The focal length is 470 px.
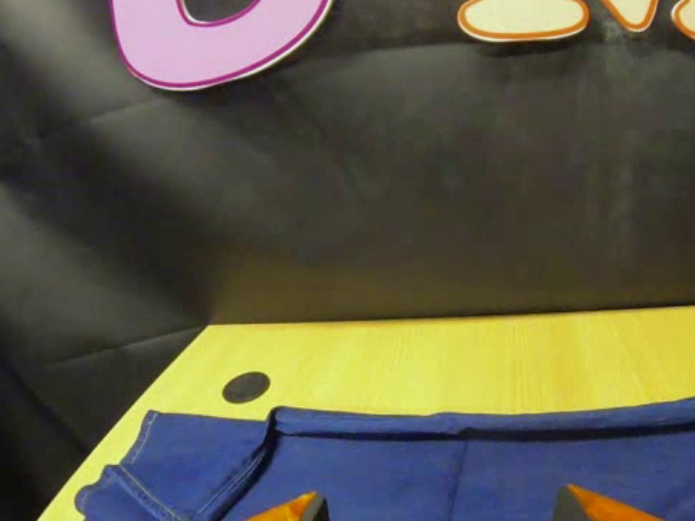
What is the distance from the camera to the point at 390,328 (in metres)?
0.53

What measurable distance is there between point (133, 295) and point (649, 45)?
69.7 centimetres

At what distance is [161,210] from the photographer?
53.6 centimetres

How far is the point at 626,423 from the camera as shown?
0.28m

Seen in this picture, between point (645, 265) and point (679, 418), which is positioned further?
point (645, 265)

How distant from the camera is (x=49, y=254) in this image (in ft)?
1.92

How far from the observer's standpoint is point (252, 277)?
0.56 m

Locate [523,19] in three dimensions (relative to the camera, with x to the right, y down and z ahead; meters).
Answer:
(0.139, -0.248, 0.334)

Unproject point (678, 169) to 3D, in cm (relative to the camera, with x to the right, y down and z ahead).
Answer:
(31.2, -11.3, 35.5)

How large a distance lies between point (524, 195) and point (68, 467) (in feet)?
2.94

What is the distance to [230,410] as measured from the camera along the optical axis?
44.8 centimetres

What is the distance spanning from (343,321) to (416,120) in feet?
0.94

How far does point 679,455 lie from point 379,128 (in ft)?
1.35

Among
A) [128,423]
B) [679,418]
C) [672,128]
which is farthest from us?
[128,423]

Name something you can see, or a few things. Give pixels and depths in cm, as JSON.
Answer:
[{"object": "light wooden table", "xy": [551, 367], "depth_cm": 39.9}]

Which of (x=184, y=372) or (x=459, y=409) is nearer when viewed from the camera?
(x=459, y=409)

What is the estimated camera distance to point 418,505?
0.912 feet

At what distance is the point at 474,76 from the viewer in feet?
1.23
